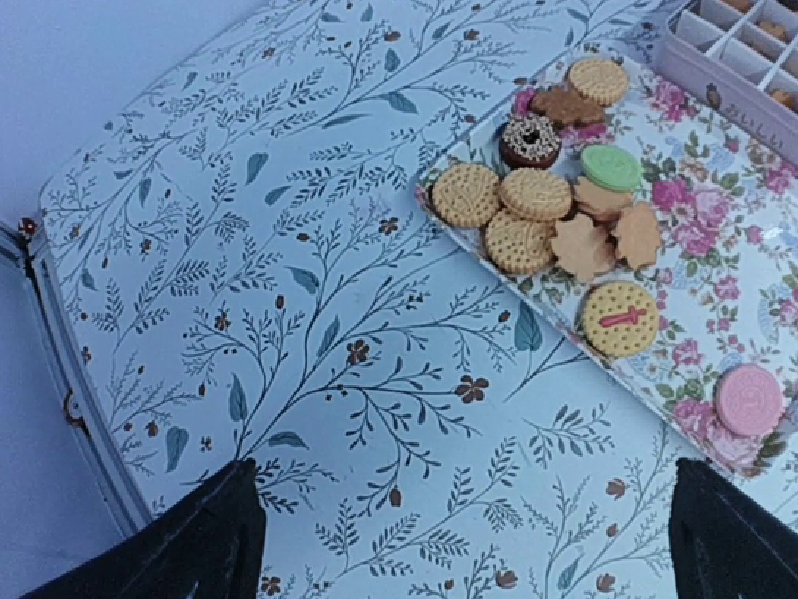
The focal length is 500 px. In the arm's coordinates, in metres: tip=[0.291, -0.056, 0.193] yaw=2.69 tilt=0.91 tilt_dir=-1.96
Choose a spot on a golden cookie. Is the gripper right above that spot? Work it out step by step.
Golden cookie: pixel (620, 311)
Where the gripper would land: (496, 479)
Offset right in the image ≈ 0.079 m
Offset up in the image ≈ 0.096 m
Image right, in the arm's axes = (cos(yaw), sin(yaw)) = (cos(2.69), sin(2.69)) = (-0.900, 0.436)
Image up, in the arm's axes = (-sin(yaw), cos(yaw)) = (-0.436, -0.900)
Move = offset right × image right + offset up × image up = 0.079 × (-0.900, 0.436) + 0.096 × (-0.436, -0.900) = (-0.113, -0.052) m
Target = tip + move = (0.291, -0.056) + (-0.113, -0.052) = (0.178, -0.108) m
Distance to move = √((-0.113)² + (-0.052)²) = 0.124 m
Lined up (within 0.02 m)? 0.124 ≥ 0.02, so no
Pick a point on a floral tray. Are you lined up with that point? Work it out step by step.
Floral tray: pixel (759, 277)
Where the gripper would land: (496, 479)
Offset right in the image ≈ 0.183 m
Offset up in the image ≈ 0.114 m
Image right, in the arm's axes = (cos(yaw), sin(yaw)) = (cos(2.69), sin(2.69)) = (-0.900, 0.436)
Image up, in the arm's axes = (-sin(yaw), cos(yaw)) = (-0.436, -0.900)
Move = offset right × image right + offset up × image up = 0.183 × (-0.900, 0.436) + 0.114 × (-0.436, -0.900) = (-0.214, -0.023) m
Target = tip + move = (0.291, -0.056) + (-0.214, -0.023) = (0.077, -0.079) m
Distance to move = √((-0.214)² + (-0.023)²) = 0.215 m
Lined up (within 0.02 m)? 0.215 ≥ 0.02, so no
